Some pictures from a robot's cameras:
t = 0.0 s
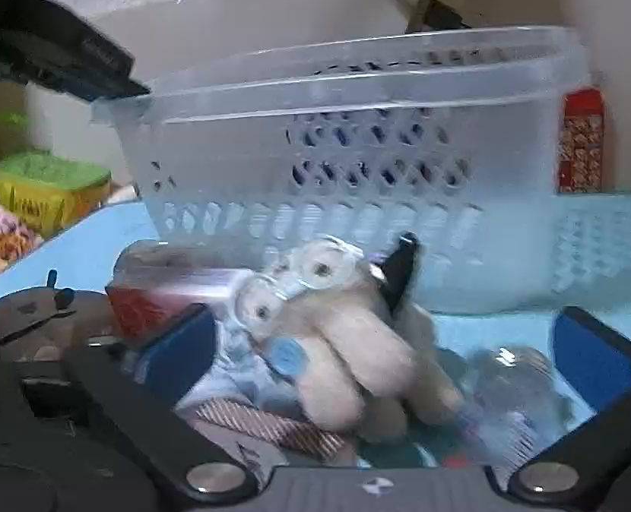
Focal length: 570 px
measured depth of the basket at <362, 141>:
25.5 cm
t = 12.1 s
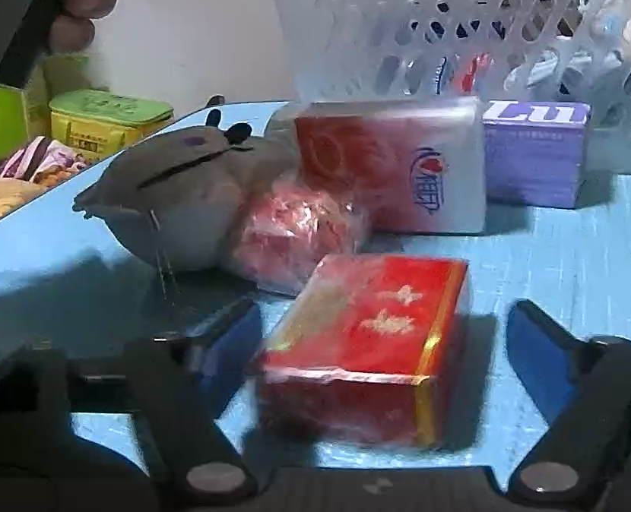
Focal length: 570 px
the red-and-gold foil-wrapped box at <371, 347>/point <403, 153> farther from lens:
point <403, 153>
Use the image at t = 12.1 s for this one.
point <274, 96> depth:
120.1 cm
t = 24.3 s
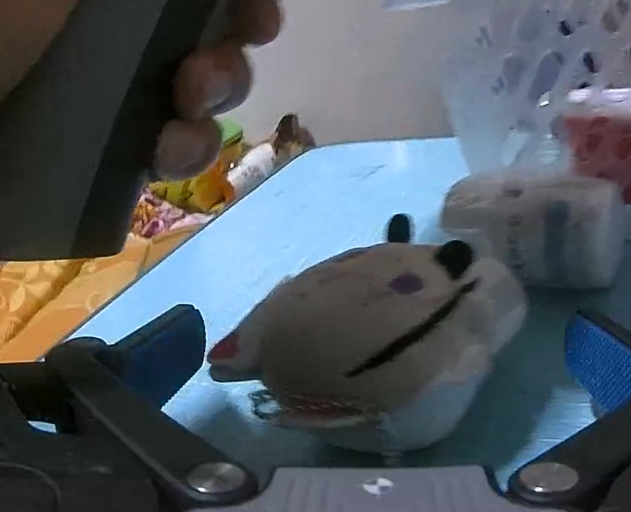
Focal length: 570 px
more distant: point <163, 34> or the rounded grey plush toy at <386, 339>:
the rounded grey plush toy at <386, 339>
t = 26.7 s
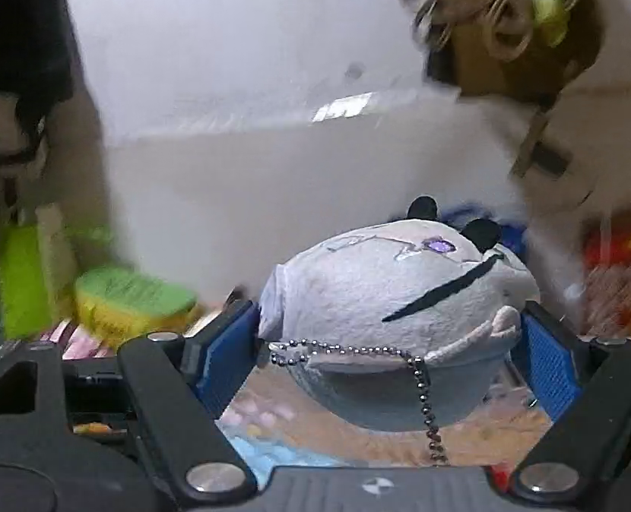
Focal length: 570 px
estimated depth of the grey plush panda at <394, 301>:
12.6 cm
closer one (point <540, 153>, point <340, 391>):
point <340, 391>
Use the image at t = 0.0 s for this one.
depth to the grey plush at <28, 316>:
24.9 cm
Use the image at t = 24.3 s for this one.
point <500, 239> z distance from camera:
20.8 cm
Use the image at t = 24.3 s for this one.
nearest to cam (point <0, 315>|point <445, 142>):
point <445, 142>
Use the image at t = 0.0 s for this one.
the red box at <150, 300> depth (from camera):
25.5 cm
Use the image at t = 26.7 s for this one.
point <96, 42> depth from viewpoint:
121.9 cm
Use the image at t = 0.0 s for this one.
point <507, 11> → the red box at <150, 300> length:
104.2 cm
